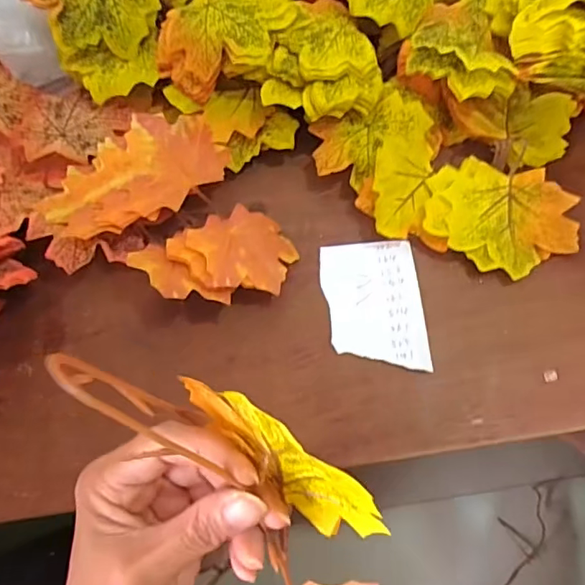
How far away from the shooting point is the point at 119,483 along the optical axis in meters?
0.215

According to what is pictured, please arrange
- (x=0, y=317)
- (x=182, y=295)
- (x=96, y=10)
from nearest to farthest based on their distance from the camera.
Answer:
(x=182, y=295), (x=0, y=317), (x=96, y=10)

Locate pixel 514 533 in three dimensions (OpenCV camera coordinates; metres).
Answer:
(0.307, 0.335, 0.714)

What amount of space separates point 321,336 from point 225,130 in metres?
0.177

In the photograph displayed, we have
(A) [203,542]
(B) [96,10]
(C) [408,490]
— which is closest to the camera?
(A) [203,542]

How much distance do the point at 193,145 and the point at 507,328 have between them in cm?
25.6

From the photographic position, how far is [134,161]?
380 mm

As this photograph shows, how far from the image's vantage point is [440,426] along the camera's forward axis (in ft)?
1.086

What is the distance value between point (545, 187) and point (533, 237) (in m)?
0.040

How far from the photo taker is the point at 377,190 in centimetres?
37.7

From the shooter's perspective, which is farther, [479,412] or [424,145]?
[424,145]

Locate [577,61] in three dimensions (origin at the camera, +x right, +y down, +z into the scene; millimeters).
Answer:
(192, -155, 361)

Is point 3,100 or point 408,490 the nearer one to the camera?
point 3,100

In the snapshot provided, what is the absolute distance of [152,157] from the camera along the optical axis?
0.376 meters

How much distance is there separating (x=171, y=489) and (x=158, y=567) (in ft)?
0.132

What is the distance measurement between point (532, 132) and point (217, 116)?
245 mm

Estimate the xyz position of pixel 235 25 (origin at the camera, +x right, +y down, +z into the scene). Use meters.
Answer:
(-0.042, -0.195, 0.391)

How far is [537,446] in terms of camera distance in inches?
29.52

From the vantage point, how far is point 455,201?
0.385 meters

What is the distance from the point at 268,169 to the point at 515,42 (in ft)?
0.678

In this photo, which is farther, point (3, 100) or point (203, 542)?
point (3, 100)

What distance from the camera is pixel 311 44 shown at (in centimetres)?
40.0

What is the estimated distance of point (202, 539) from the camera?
0.656ft
